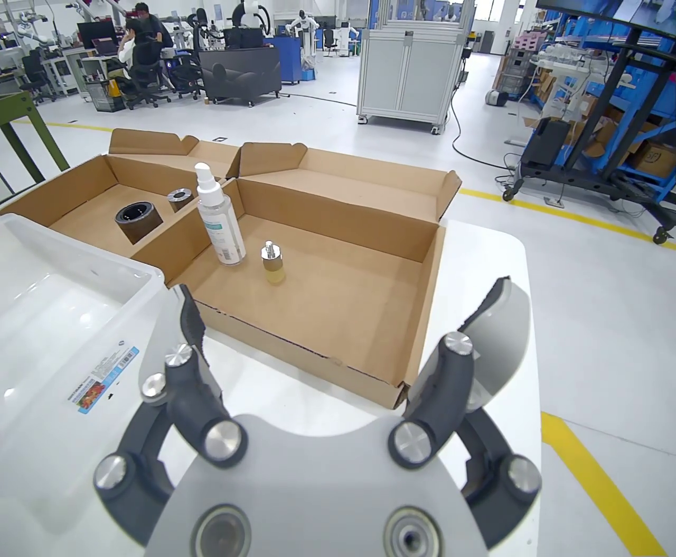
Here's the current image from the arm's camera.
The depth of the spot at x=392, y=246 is 37 centimeters.
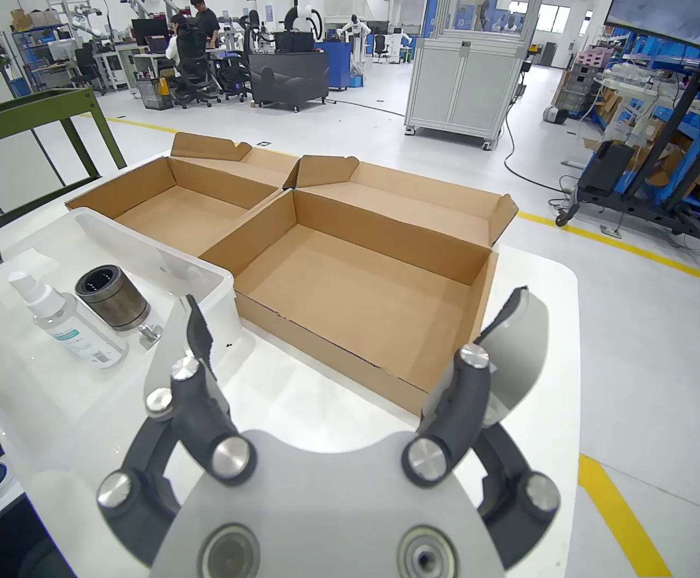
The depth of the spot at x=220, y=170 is 50 centimeters.
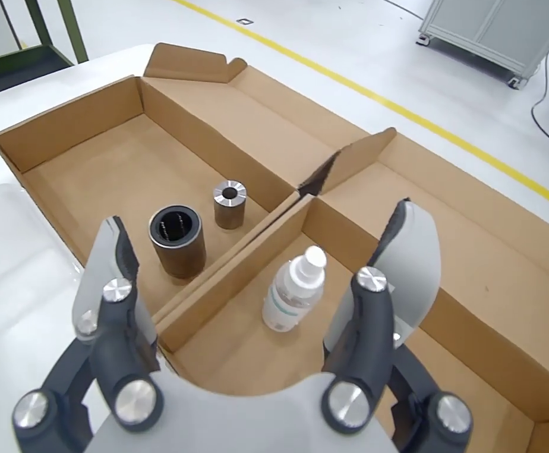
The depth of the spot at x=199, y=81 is 49 centimeters.
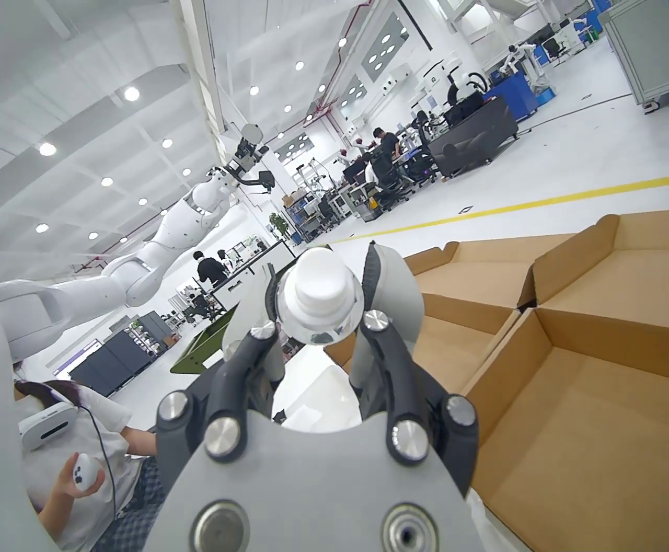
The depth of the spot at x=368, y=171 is 479 centimeters.
